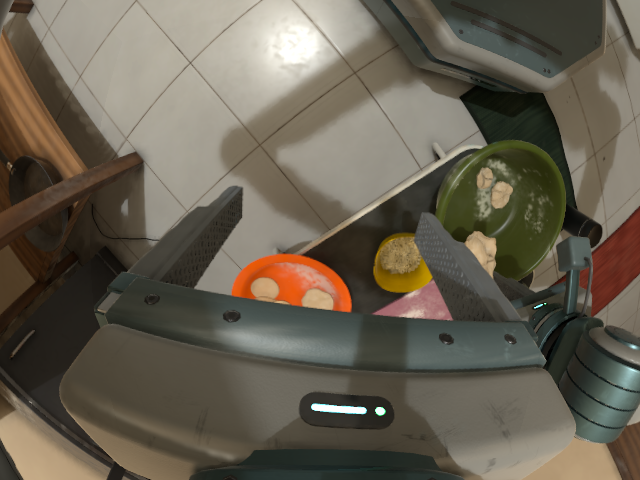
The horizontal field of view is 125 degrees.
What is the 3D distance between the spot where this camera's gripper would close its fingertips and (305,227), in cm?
60.6

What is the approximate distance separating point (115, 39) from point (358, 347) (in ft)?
3.241

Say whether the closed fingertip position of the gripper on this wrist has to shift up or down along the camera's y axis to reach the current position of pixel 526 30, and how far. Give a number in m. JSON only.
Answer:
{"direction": "up", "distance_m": 0.355}

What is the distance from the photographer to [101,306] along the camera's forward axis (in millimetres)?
76

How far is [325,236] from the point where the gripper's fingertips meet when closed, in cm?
32.5

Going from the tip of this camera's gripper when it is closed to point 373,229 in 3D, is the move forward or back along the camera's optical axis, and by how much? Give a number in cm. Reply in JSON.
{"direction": "forward", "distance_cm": 31.5}

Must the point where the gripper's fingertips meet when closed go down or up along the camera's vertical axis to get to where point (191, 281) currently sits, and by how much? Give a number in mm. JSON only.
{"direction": "down", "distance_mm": 38}

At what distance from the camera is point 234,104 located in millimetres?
664

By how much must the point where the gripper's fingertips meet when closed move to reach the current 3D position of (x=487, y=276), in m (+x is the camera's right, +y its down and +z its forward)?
(0.075, 0.037, -0.078)

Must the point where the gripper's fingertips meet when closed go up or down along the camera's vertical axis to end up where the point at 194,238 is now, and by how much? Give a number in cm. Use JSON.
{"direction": "down", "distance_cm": 1.8}

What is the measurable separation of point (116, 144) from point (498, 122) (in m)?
1.103

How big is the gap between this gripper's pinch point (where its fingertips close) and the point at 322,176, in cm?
55.6

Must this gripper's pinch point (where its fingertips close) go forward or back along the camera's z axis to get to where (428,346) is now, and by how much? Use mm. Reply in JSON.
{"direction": "back", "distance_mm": 137}

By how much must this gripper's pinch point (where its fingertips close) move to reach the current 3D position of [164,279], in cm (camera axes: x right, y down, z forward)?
(-6.7, 3.3, -10.8)

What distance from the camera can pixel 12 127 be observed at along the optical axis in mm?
455

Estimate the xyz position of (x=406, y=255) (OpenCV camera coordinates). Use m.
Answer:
(0.159, 0.029, 0.523)

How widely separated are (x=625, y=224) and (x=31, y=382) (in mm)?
2069

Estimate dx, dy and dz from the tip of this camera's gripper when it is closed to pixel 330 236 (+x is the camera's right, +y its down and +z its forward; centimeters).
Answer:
(1.1, 1.2, 32.4)

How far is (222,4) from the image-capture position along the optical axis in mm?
540

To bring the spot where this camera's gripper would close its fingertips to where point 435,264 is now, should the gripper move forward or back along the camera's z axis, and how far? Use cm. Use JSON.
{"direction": "back", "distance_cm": 3.9}
